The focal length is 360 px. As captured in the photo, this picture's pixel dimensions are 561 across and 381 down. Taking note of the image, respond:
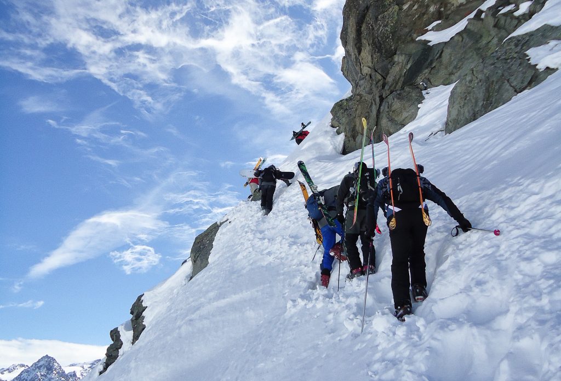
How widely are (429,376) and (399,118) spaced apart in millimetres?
16881

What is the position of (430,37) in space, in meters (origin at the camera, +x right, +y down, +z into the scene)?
(7.90, -8.07, 18.97)

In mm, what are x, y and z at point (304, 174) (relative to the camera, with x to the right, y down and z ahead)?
(791, -524, 11672)

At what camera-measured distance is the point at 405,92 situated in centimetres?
1898

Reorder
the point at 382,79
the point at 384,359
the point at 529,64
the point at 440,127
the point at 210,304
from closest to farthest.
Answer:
the point at 384,359
the point at 210,304
the point at 529,64
the point at 440,127
the point at 382,79

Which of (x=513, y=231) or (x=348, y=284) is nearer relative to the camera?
(x=513, y=231)

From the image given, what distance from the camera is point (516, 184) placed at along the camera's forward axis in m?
5.32

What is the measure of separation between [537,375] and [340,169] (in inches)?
495

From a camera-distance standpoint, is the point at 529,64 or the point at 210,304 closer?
the point at 210,304

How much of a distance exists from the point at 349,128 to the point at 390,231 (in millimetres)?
16872

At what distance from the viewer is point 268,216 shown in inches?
548

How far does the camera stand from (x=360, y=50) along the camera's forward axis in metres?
21.5

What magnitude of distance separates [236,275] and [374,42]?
1594 centimetres

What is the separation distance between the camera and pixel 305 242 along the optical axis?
9703mm

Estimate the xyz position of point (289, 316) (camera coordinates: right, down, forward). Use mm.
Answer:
(163, 2277, 6488)

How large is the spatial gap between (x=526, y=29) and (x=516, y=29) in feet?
7.95

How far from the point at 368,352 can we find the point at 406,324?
0.56 metres

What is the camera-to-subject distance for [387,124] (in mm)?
19078

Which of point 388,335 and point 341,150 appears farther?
point 341,150

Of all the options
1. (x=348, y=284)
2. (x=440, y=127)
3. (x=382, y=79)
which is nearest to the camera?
(x=348, y=284)

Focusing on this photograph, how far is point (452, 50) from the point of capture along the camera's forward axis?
58.9 feet

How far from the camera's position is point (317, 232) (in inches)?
329

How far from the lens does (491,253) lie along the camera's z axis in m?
4.43
